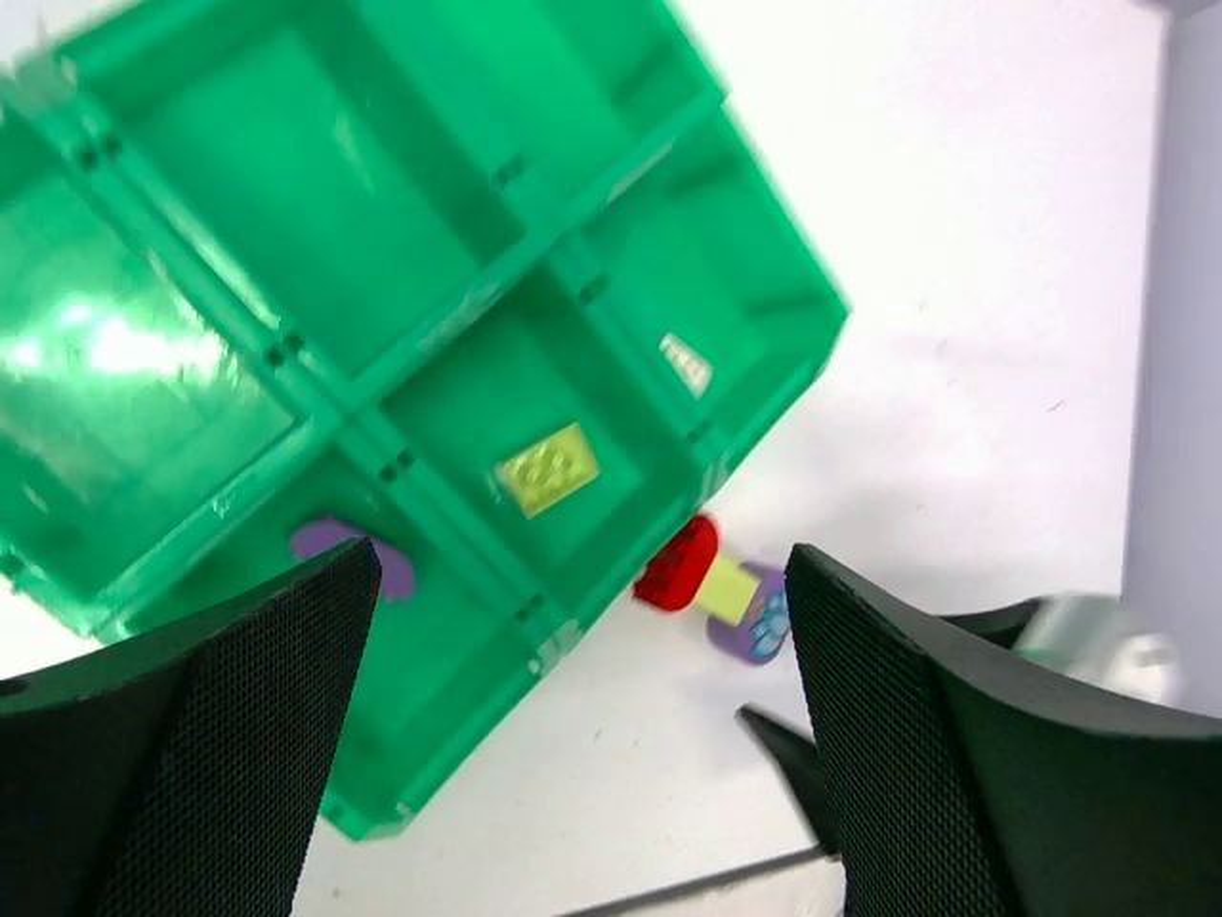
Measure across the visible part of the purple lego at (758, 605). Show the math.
Real size: about 5.9 cm
Edge pixels: (733, 656), (776, 570)
Size in pixels = sqrt((776 - 733)^2 + (656 - 570)^2) = 96 px
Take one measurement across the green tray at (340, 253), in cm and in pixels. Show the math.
Real size: about 33.8 cm
Edge pixels: (67, 42), (637, 571)
Size in pixels = sqrt((637 - 67)^2 + (571 - 42)^2) = 778 px
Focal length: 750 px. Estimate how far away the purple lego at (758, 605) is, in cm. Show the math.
Depth = focal length * real size / size in pixels = 750 * 5.9 / 96 = 46.1 cm
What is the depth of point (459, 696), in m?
0.390
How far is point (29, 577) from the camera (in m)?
0.254
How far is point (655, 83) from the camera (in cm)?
37.8
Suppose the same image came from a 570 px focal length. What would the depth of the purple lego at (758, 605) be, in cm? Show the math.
Depth = focal length * real size / size in pixels = 570 * 5.9 / 96 = 35.0 cm
